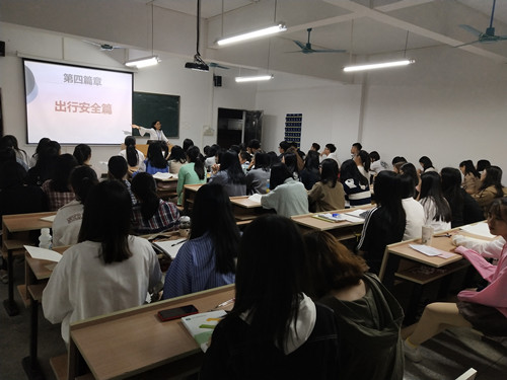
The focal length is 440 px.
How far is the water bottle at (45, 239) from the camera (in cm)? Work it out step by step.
Opposite edges: (45, 228), (45, 248)
Real size ≈ 11.8 cm
Size in the image = 248 - 228 = 20 px
Distance = focal length * real size / size in the image = 440 * 11.8 / 20 = 259.6 cm
